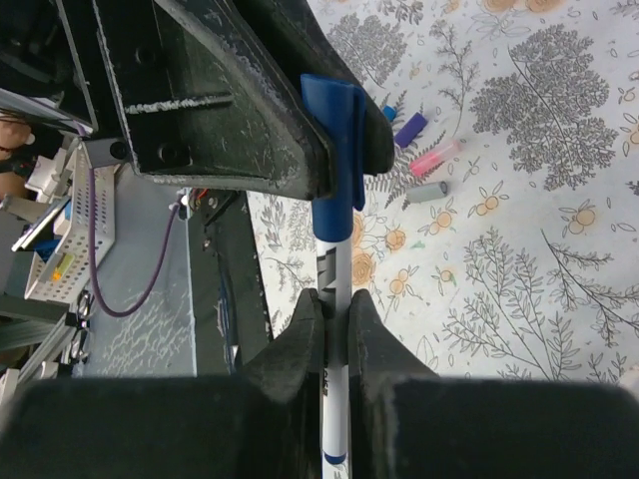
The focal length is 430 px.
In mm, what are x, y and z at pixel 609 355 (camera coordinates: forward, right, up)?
(212, 149, -60)

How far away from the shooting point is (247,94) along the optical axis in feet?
0.345

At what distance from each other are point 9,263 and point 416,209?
2.496 m

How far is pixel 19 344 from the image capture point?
240.8 cm

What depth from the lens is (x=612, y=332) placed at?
0.214 meters

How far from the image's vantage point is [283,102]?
0.099m

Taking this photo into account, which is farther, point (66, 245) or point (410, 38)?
point (66, 245)

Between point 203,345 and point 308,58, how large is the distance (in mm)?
430

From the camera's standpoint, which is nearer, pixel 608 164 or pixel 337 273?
pixel 337 273

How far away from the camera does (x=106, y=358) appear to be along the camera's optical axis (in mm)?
686

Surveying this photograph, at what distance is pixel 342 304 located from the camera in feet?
0.396

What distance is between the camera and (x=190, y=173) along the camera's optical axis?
0.448 feet

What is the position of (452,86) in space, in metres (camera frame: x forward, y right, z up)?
(0.350, 0.110, 0.126)

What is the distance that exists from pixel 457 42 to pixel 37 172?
148.2 centimetres

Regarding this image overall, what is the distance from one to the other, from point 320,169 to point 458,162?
24.9 centimetres

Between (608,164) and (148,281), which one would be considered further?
(148,281)

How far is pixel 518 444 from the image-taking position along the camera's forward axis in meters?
0.030
